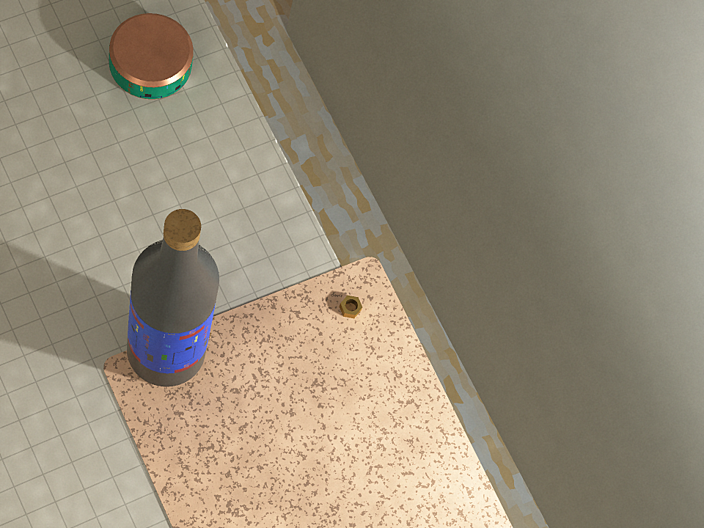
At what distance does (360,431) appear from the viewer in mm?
1717

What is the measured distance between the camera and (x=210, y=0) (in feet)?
9.356

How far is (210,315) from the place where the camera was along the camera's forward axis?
5.191 ft

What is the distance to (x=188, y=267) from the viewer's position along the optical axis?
58.79 inches

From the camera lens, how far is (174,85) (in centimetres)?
180.8

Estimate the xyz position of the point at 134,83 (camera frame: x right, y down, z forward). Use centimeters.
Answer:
(-21.9, -18.1, 179.3)

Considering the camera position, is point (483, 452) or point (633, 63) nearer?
point (633, 63)

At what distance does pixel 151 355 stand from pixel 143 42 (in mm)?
354

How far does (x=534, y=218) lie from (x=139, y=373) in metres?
0.695

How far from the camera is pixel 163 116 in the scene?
5.962 ft

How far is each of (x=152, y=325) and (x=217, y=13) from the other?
1.360 meters

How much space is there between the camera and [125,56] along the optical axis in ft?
5.897

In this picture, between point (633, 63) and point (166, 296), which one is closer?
point (166, 296)

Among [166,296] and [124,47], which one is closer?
[166,296]

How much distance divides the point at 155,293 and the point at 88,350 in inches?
8.51

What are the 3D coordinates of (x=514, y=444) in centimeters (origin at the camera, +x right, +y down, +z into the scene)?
(23.7, 26.2, 259.9)

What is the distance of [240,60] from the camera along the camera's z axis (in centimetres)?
281.8
